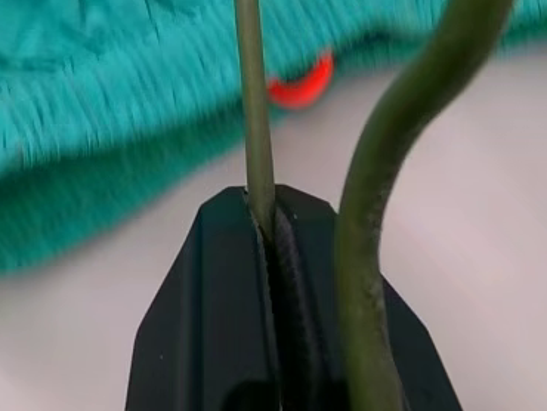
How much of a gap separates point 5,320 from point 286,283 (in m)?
0.08

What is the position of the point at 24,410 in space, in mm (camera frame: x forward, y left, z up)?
(131, 57, -47)

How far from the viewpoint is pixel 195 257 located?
72mm

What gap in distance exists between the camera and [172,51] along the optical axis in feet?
0.40

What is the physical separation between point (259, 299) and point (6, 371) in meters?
0.09

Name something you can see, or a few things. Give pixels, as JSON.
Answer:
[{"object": "thin wire", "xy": [241, 17]}]

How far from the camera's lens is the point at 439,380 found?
0.07 meters

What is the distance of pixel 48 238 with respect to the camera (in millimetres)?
127

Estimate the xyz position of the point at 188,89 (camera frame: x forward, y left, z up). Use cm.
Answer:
(12.1, 1.8, 2.4)

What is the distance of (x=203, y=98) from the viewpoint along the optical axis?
12.2 cm

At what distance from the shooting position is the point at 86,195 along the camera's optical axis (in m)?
0.13

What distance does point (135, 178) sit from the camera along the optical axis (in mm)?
127

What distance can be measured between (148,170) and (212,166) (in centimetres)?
1.4

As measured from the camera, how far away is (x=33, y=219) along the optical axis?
0.409 feet
